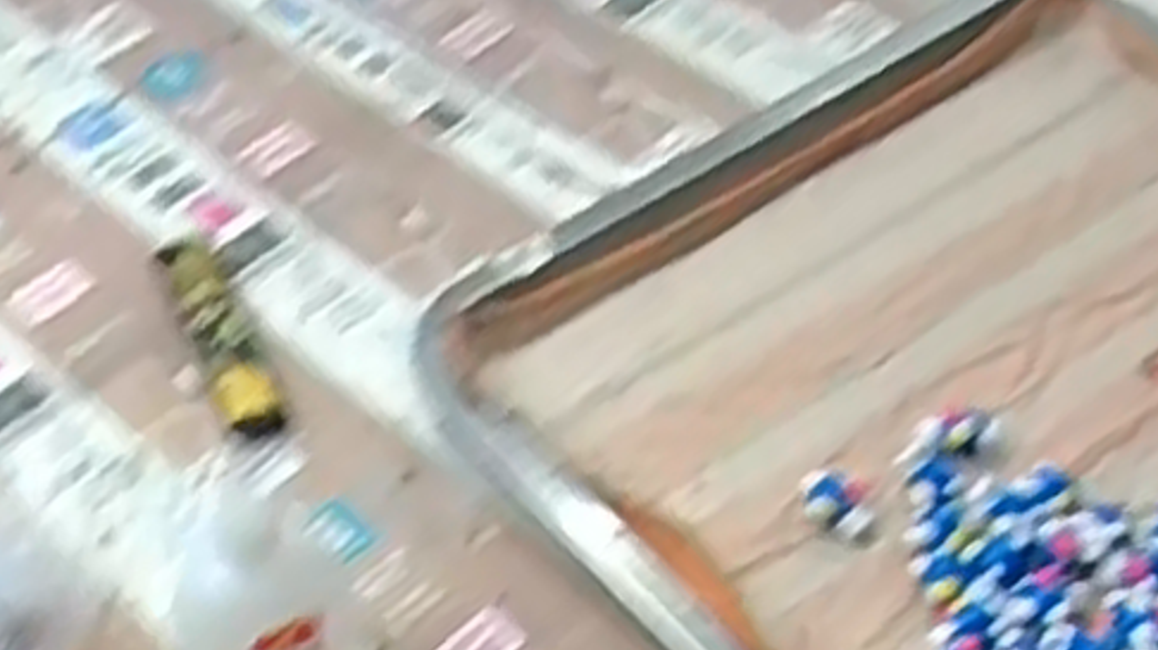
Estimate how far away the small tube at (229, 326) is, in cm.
50.3
